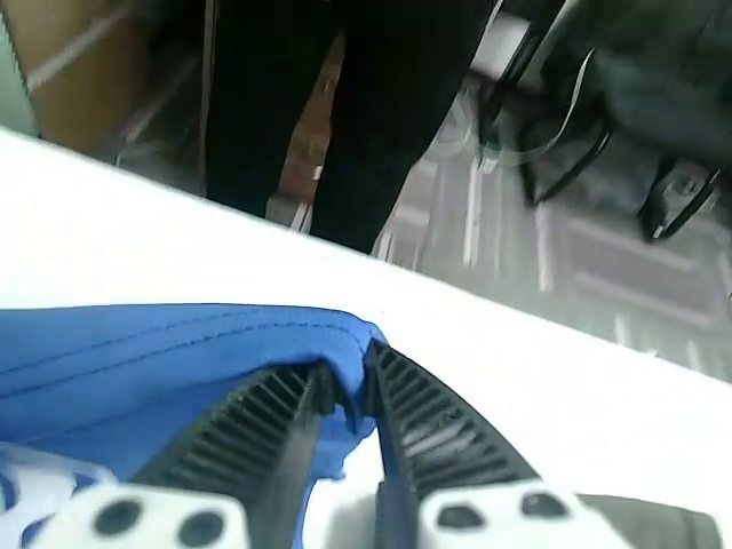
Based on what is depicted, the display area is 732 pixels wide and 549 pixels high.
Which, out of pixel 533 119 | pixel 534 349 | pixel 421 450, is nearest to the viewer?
pixel 421 450

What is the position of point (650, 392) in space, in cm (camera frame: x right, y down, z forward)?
(19.9, 8.6, 37.8)

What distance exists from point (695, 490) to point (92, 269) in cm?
41.3

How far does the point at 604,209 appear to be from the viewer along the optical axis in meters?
1.670

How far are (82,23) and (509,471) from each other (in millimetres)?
1452

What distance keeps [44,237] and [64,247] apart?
0.014m

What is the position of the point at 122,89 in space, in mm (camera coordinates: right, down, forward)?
(-666, -486, 1358)

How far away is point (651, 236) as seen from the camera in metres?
1.637

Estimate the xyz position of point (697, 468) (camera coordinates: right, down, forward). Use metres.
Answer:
(0.218, 0.132, 0.352)

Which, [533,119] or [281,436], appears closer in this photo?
[281,436]

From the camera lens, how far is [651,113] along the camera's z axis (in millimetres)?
1359

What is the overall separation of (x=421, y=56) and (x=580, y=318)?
0.932 metres

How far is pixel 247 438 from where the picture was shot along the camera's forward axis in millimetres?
94

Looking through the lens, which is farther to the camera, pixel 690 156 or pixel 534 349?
pixel 690 156

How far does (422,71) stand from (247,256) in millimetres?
433

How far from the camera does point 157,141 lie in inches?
51.53

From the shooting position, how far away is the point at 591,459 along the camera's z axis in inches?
13.17

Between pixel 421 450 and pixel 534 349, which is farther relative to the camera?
pixel 534 349

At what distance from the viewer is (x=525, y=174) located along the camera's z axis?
65.31 inches

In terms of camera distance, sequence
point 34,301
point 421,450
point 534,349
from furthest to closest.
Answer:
point 534,349 → point 34,301 → point 421,450

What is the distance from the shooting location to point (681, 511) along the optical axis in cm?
25.3

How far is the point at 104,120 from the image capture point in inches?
51.43

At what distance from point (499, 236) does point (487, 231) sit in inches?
1.37
